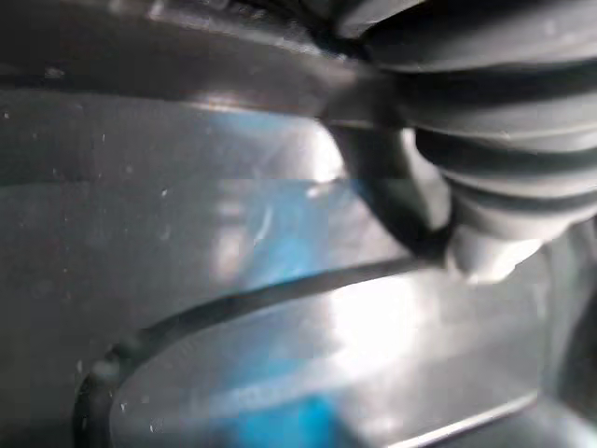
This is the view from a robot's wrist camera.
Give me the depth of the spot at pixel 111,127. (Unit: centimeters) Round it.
7
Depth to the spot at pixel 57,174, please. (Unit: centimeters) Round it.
7
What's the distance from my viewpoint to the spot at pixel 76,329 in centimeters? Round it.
8
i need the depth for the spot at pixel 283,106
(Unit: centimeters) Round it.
8
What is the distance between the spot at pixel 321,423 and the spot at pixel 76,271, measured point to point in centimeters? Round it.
10
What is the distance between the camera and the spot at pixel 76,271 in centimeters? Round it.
7
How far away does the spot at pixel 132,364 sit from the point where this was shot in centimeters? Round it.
8
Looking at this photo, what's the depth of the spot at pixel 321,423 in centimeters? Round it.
11
